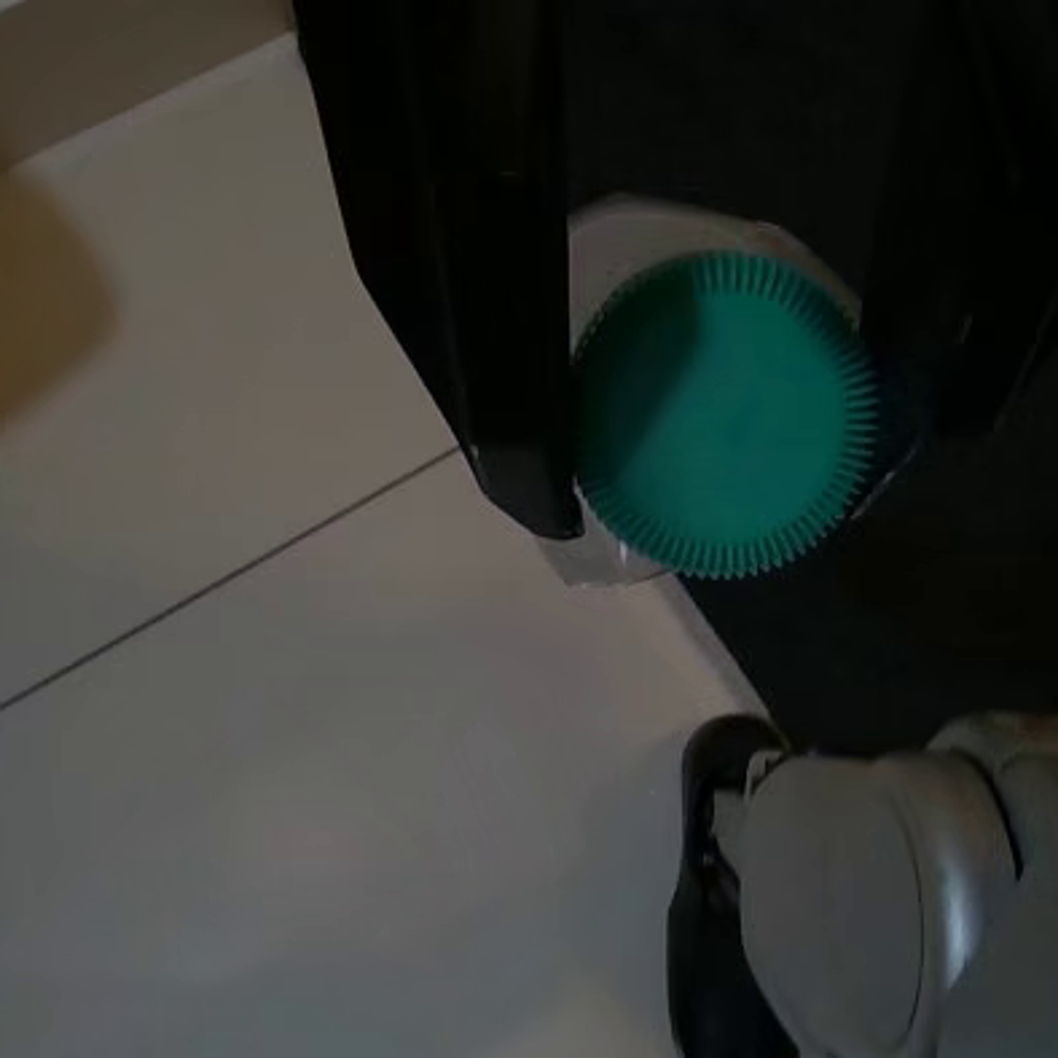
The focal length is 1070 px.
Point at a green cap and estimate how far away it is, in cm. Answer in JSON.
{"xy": [720, 377], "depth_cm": 9.5}
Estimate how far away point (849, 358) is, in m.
0.094
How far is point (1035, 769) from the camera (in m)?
0.206
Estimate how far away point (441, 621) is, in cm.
59.8
